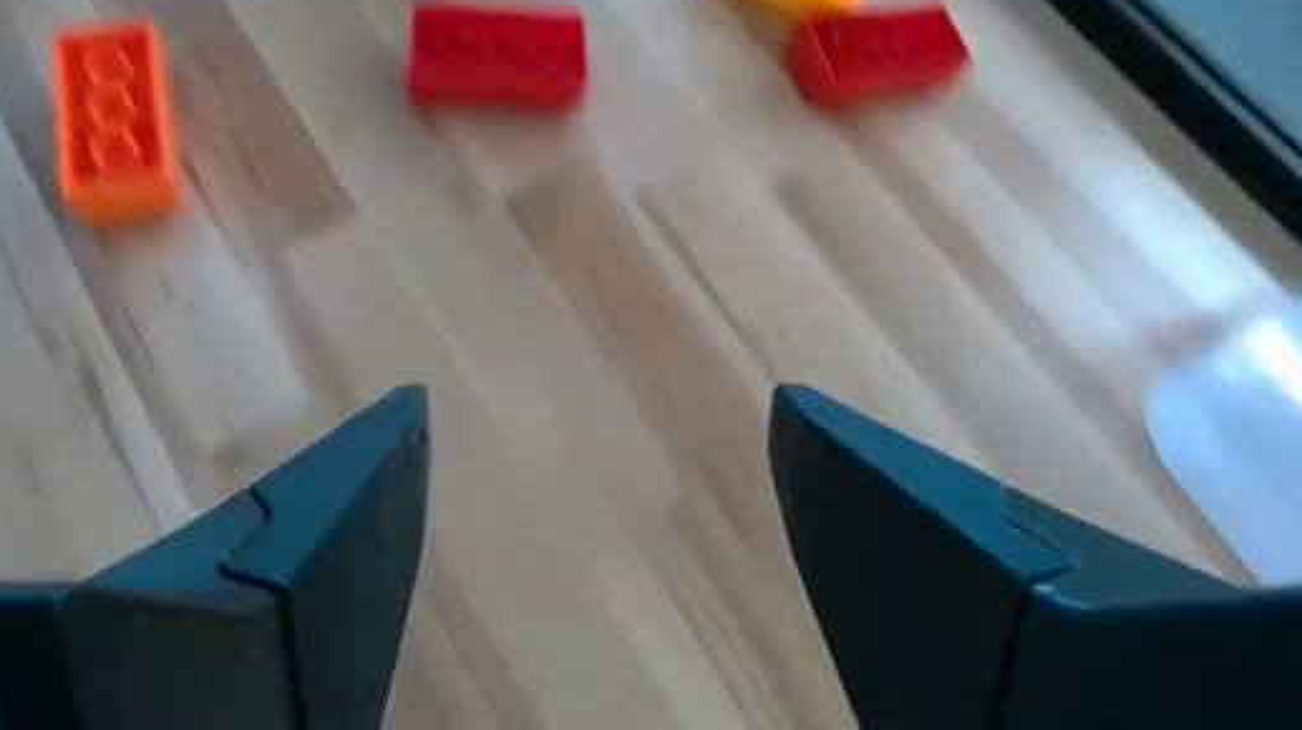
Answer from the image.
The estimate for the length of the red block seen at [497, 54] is 6.2 cm.
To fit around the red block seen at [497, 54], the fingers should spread 3.5 cm.
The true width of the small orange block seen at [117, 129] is 3.3 cm.
